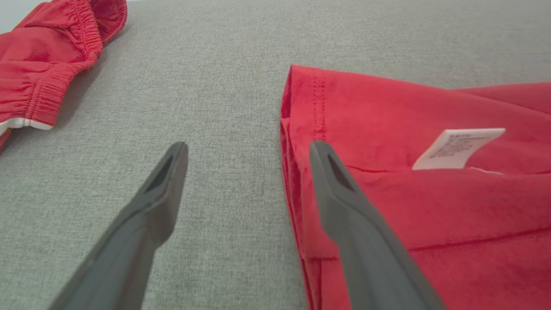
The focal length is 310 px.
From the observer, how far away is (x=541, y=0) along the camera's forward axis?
341mm

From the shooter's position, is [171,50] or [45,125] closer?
[45,125]

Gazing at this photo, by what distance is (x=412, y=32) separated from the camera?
0.909 ft

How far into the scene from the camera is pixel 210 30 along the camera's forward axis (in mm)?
294

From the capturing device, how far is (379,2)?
0.337 meters

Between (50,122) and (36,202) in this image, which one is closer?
(36,202)

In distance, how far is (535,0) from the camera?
1.120 feet

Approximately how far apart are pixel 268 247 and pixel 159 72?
17.5cm

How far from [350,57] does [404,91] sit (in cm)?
8.4

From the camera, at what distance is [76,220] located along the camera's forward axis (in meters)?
0.157

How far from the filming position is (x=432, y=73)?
0.231 metres

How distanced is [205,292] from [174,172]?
76 millimetres

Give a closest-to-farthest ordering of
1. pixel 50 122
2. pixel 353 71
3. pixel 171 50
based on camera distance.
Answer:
pixel 50 122 < pixel 353 71 < pixel 171 50

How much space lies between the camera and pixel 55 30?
249mm

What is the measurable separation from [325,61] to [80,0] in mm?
232

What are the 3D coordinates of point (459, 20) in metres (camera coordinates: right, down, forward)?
(0.179, -0.132, 0.300)

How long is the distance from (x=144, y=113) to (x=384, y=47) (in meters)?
0.202

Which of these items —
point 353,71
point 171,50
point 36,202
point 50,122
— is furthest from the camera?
point 171,50

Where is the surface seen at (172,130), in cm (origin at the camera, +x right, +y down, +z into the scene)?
(-6.9, -1.6, 19.6)

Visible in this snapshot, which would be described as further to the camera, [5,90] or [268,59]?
[268,59]

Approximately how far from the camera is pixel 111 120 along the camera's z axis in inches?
8.03

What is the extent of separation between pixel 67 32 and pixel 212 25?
138 mm

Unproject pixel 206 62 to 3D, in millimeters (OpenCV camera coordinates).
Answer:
(-59, -79, 249)
